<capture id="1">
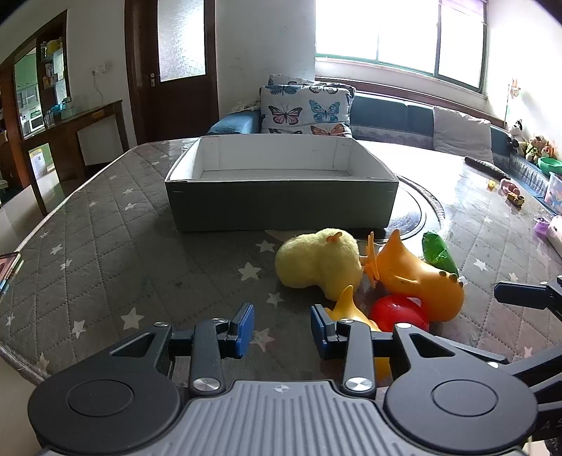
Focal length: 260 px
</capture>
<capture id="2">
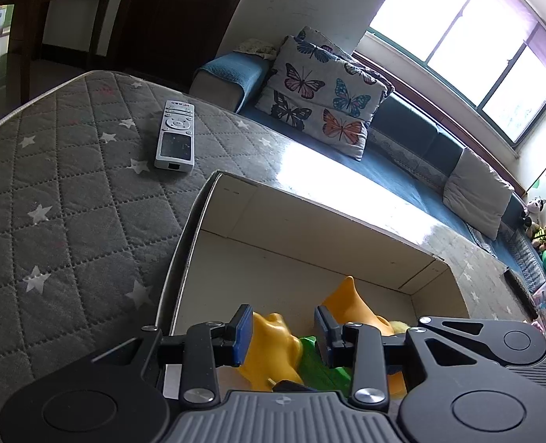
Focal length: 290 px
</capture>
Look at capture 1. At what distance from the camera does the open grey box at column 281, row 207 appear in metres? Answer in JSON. {"result_m": 0.29}
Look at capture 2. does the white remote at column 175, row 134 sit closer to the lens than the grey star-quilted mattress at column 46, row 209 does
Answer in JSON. {"result": false}
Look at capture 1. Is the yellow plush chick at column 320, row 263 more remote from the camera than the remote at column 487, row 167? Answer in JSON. {"result": false}
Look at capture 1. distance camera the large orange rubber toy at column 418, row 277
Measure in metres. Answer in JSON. {"result_m": 0.19}
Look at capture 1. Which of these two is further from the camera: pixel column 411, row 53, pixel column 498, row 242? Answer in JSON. {"result": "pixel column 411, row 53"}
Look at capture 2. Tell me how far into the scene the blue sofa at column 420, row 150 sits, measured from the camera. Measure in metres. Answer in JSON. {"result_m": 1.69}
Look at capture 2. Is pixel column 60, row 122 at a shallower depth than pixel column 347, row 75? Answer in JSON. {"result": true}
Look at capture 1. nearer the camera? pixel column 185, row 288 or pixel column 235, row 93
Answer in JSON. {"result": "pixel column 185, row 288"}
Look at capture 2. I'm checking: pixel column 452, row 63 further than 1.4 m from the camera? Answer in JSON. {"result": true}
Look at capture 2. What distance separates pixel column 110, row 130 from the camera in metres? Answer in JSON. {"result_m": 0.31}
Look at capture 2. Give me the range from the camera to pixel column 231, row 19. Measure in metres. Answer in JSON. {"result_m": 1.52}
